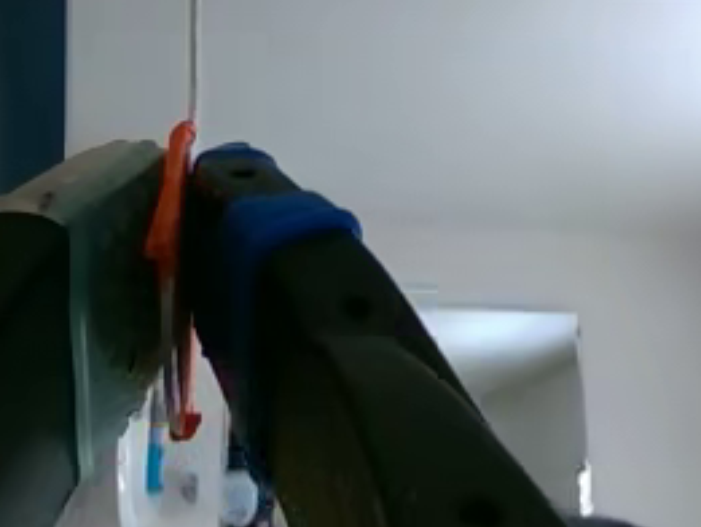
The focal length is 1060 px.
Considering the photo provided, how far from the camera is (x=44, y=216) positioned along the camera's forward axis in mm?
98

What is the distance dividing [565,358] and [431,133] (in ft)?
2.715

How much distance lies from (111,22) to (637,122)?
1.058 m

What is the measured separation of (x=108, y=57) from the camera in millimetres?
1902

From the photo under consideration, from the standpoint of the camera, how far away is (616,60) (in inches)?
74.68

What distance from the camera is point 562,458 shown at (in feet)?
9.035

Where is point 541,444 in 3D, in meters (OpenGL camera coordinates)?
(0.499, -0.472, -2.876)

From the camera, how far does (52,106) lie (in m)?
0.610

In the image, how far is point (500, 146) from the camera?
88.95 inches

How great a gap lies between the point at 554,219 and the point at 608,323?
0.300 meters

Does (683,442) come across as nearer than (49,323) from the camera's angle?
No

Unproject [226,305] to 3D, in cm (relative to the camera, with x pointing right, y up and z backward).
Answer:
(-1.2, -0.4, -10.4)

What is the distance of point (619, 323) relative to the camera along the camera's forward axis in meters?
2.720

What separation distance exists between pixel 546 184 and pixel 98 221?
2409 millimetres

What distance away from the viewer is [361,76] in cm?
197.0

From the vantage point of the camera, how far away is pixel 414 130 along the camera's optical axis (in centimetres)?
219.1

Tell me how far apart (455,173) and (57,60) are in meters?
1.840

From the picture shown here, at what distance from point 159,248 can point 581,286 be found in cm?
269.6

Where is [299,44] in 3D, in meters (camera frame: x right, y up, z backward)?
(-0.092, 0.392, -1.856)
